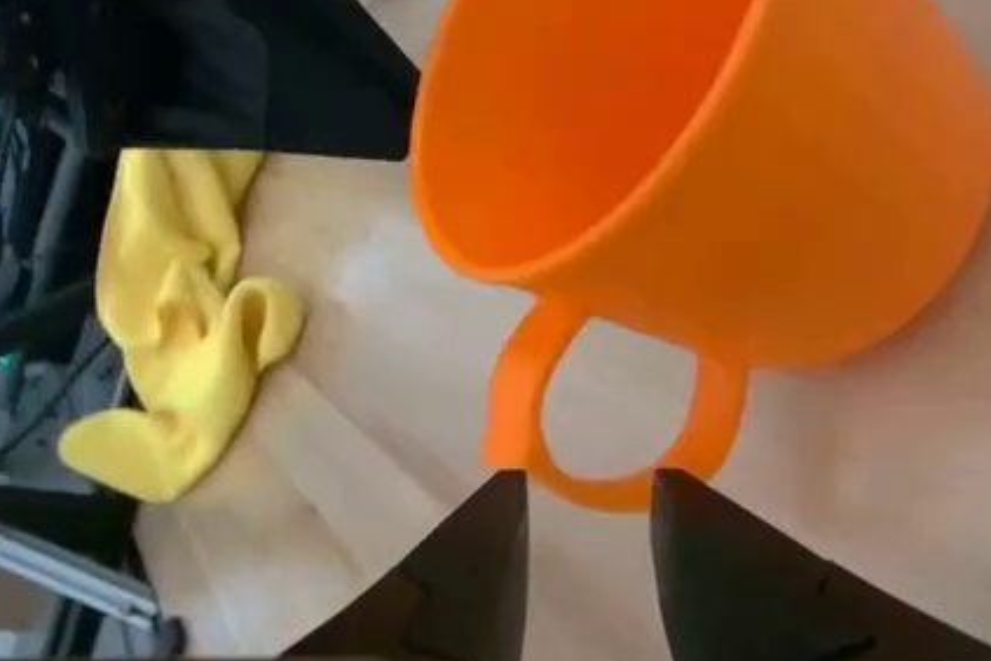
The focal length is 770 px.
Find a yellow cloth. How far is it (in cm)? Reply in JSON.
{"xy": [197, 331], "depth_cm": 47.3}
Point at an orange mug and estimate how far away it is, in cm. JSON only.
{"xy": [704, 144], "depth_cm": 9.9}
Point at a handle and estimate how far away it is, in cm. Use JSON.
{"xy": [516, 448], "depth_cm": 14.2}
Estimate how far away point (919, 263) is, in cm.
14.0
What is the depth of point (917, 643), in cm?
6.1
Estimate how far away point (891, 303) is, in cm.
14.4
